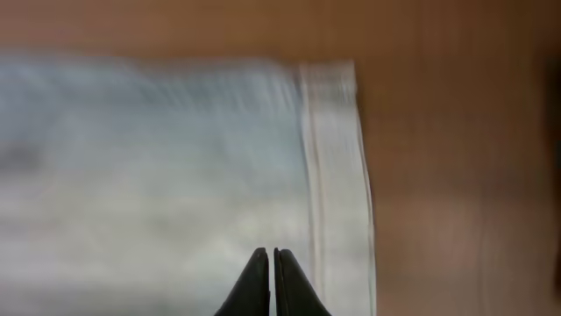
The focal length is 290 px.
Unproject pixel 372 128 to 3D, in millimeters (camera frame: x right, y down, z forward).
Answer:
(63, -19, 189)

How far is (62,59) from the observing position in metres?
0.200

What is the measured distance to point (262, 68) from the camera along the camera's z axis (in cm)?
19.7

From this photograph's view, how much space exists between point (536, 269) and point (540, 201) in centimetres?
4.2

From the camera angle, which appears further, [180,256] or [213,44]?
[213,44]

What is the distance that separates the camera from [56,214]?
18.2 centimetres

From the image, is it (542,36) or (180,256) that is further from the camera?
(542,36)

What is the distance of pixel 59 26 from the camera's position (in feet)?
0.669

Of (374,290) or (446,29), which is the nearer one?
(374,290)

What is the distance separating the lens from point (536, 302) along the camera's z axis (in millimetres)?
170

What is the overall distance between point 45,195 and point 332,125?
194mm

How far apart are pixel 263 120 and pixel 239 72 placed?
0.126ft

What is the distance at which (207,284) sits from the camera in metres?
0.174

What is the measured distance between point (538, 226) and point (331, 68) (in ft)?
0.545

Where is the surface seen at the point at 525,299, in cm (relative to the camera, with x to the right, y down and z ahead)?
(15.0, 8.6, 17.1)

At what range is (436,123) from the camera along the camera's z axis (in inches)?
7.45

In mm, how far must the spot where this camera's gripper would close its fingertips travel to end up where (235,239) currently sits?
89

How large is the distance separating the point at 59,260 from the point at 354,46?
24.0 cm

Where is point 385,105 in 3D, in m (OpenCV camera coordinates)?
(0.072, -0.035, 0.192)

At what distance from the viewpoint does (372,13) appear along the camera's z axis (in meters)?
0.203

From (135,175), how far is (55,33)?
4.82 inches

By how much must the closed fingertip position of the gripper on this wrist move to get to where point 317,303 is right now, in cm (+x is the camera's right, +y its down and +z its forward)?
(0.9, -0.4, -3.5)

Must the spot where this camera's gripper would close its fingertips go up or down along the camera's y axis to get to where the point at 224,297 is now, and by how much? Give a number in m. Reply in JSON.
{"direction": "down", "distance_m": 0.051}

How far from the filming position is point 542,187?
0.181 meters

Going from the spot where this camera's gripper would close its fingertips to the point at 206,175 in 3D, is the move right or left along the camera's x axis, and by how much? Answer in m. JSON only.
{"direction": "left", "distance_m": 0.046}
